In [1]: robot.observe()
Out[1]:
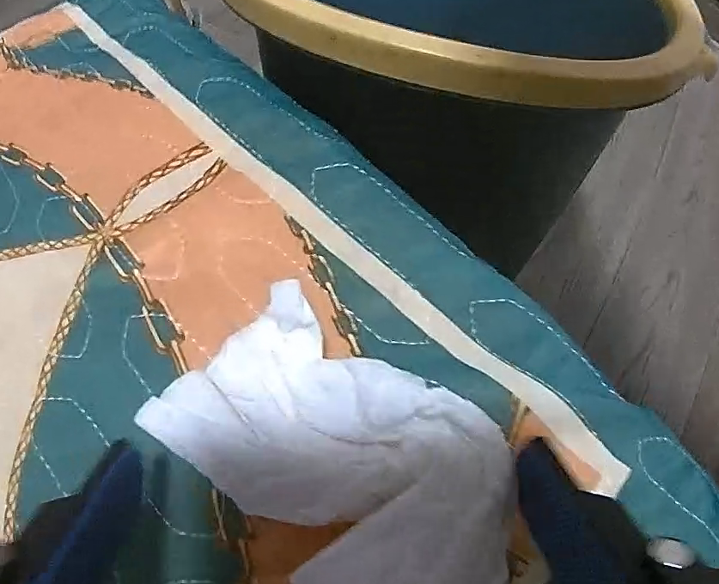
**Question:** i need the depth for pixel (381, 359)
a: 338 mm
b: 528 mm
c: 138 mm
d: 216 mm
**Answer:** c

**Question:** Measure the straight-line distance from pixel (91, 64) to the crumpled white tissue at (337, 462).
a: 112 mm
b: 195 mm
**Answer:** b

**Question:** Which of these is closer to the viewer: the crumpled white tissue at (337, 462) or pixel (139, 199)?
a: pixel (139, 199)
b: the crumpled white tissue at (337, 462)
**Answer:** b

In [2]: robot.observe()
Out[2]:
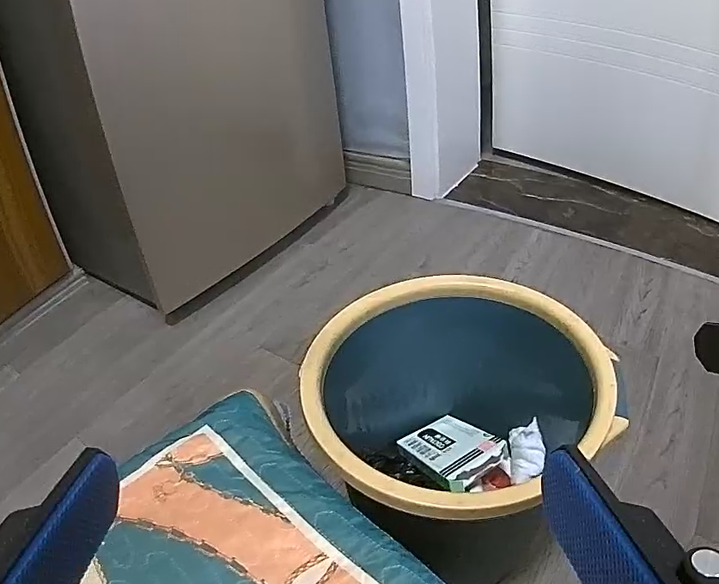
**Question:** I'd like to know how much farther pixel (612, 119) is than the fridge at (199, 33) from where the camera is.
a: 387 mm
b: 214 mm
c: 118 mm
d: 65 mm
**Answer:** a

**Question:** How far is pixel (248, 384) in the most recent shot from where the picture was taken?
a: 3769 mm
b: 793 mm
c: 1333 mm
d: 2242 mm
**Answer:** b

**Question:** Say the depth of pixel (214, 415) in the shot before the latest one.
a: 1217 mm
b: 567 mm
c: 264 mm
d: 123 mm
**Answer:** d

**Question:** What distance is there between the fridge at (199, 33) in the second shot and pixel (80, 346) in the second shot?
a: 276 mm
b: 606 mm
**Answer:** b

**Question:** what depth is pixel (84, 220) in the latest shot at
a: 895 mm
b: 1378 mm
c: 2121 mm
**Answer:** a

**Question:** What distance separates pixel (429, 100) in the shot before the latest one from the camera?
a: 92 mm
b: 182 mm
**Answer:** b

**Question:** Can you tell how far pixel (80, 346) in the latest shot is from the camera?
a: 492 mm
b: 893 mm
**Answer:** b

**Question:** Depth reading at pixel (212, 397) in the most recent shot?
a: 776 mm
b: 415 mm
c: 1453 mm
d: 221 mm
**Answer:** a

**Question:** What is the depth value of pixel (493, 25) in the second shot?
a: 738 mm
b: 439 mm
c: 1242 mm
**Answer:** c

